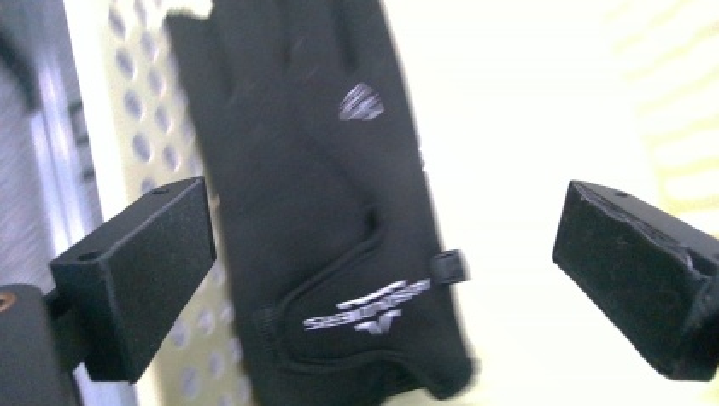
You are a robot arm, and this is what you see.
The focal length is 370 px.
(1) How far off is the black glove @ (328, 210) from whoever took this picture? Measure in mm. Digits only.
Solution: 144
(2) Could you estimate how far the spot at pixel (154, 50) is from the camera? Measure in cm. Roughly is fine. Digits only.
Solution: 14
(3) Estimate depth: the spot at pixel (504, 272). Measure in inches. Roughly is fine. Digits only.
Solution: 7
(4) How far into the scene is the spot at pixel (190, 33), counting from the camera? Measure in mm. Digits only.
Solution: 152
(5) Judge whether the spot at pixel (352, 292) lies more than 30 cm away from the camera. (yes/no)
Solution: no
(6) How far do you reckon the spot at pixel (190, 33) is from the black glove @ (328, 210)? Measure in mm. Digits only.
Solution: 93
